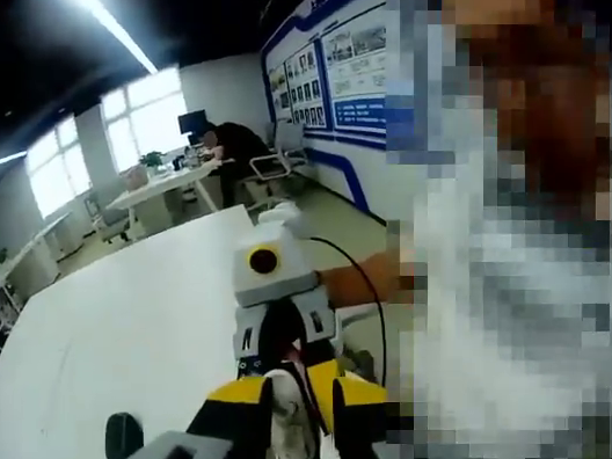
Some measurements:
point (x=138, y=189) vs point (x=226, y=66) closest ... point (x=138, y=189)
real distance point (x=107, y=219) to point (x=226, y=66) (m) ... 3.36
point (x=107, y=219) range from camera (m) ... 2.26
farther from camera (point (x=278, y=108) vs point (x=297, y=268)) ... point (x=278, y=108)
farther object (point (x=267, y=286) | point (x=232, y=296)) ... point (x=232, y=296)
